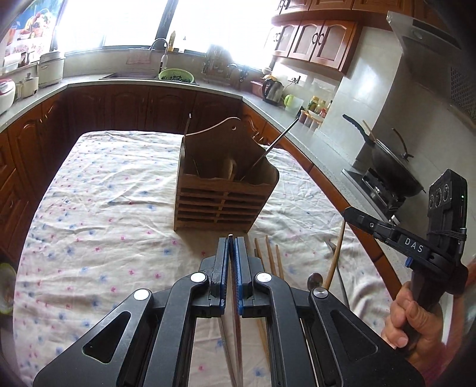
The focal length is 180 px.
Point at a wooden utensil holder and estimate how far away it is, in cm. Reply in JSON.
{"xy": [210, 200], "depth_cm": 27.2}
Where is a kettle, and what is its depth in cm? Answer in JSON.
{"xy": [273, 87], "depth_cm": 135.8}
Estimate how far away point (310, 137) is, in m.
0.930
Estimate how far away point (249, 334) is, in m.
0.200
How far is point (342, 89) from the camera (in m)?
0.800
